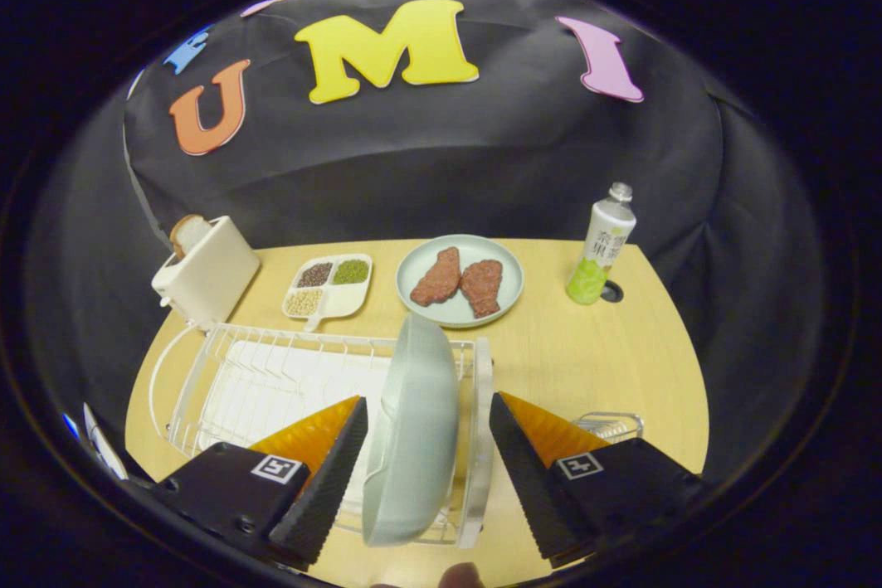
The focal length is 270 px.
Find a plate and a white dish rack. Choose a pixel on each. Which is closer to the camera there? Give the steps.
Plate: pixel (451, 313), depth ≈ 38.9 cm
White dish rack: pixel (271, 375), depth ≈ 31.7 cm
Comparison: 31.7 < 38.9
Closer to the camera: white dish rack
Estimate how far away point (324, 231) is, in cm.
62.5
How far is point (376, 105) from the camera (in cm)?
38.2
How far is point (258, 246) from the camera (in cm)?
67.0
